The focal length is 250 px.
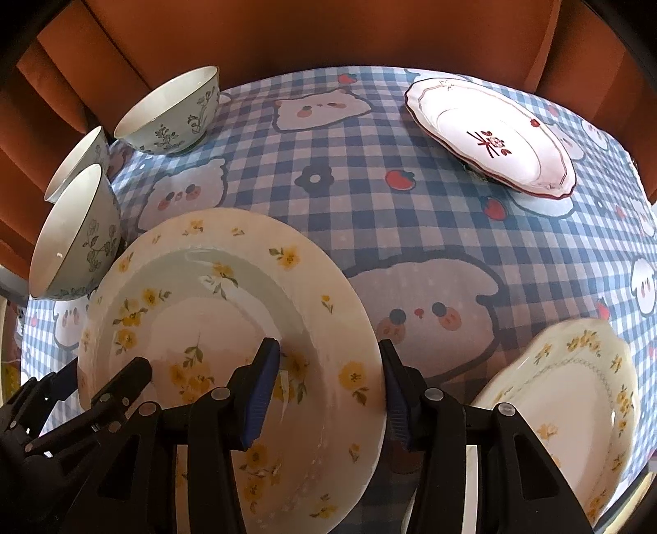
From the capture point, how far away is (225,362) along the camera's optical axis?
12.9 centimetres

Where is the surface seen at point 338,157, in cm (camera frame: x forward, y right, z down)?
(18.9, 1.0, -10.1)

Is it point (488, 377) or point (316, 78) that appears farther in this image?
point (316, 78)

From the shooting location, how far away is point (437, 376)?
0.411 feet

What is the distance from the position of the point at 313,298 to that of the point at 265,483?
9.6 cm

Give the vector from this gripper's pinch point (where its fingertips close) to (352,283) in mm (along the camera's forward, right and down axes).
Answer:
(20, 14, -36)

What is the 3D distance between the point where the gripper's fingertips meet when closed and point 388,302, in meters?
0.045

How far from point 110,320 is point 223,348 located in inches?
3.50

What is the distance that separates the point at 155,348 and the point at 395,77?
1.246 ft

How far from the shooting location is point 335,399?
91 millimetres

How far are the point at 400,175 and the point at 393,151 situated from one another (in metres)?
0.030

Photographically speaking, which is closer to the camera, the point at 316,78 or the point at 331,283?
the point at 331,283

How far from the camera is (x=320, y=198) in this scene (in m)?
0.175

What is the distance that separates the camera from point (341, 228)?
6.46 inches

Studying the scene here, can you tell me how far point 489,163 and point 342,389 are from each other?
0.698 ft

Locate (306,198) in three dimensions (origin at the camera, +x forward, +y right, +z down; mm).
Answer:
(176, -15, -61)

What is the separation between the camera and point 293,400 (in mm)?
110

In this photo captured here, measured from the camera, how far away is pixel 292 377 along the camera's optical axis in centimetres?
11.4

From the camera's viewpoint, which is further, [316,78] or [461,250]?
[316,78]

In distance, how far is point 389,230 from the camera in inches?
6.31

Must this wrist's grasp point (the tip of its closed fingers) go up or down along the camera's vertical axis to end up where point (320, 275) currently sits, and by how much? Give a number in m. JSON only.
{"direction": "up", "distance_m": 0.040}

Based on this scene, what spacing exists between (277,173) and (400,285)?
0.130m

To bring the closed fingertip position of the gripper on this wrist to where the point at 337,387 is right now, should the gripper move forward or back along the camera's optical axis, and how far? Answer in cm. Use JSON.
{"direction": "back", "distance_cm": 3.6}

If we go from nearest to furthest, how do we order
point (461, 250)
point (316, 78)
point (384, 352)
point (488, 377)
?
point (384, 352) < point (488, 377) < point (461, 250) < point (316, 78)

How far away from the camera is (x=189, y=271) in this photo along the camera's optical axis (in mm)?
137

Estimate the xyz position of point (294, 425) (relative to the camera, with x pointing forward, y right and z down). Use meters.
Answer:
(0.103, -0.015, 0.066)

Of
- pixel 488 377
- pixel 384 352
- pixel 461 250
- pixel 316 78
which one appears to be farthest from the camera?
pixel 316 78
